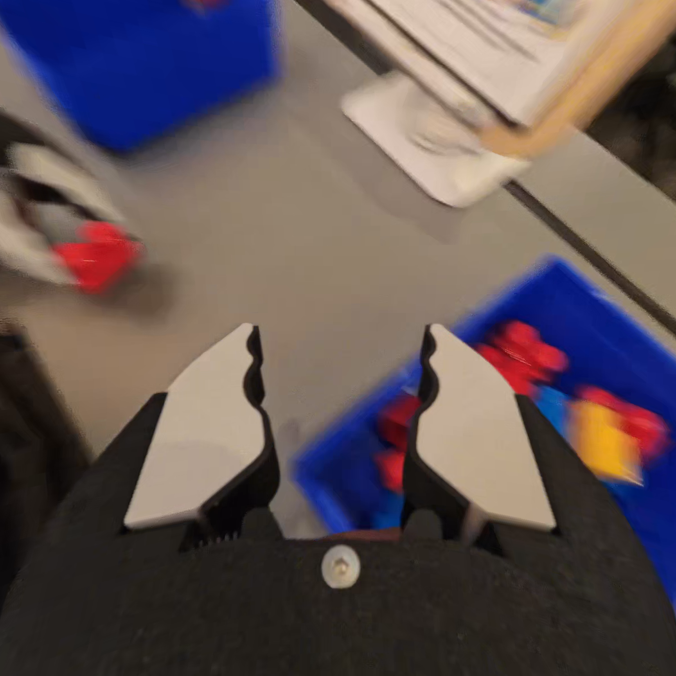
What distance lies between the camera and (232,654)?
40 millimetres

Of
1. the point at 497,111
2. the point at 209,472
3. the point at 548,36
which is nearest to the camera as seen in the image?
the point at 209,472

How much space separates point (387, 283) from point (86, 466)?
407 mm

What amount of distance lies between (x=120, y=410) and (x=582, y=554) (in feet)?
1.210

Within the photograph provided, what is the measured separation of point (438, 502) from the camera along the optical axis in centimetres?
6.7

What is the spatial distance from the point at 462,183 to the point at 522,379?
276 mm

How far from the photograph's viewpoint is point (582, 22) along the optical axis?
0.237 meters

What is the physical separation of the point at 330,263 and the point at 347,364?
0.126 metres

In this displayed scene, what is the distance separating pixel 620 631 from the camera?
1.71 inches

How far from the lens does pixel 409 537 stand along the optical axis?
5.5 centimetres

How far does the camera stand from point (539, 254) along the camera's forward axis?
1.303 feet

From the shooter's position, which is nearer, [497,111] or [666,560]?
[666,560]

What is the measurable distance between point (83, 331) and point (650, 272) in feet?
2.200

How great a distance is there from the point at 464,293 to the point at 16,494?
1.724ft

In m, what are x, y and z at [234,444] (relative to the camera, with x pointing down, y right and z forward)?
(0.025, -0.024, 0.073)

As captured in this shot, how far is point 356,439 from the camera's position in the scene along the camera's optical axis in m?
0.308

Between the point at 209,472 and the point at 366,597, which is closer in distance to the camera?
the point at 366,597

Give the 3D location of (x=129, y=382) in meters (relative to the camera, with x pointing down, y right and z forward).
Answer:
(0.046, -0.212, 0.324)

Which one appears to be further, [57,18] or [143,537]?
[57,18]

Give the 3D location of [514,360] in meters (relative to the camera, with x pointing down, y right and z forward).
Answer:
(0.024, 0.179, 0.313)

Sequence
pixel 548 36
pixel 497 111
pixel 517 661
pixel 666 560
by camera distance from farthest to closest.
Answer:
pixel 497 111
pixel 548 36
pixel 666 560
pixel 517 661

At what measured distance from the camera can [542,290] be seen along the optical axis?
0.296 m

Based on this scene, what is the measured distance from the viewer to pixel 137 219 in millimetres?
393
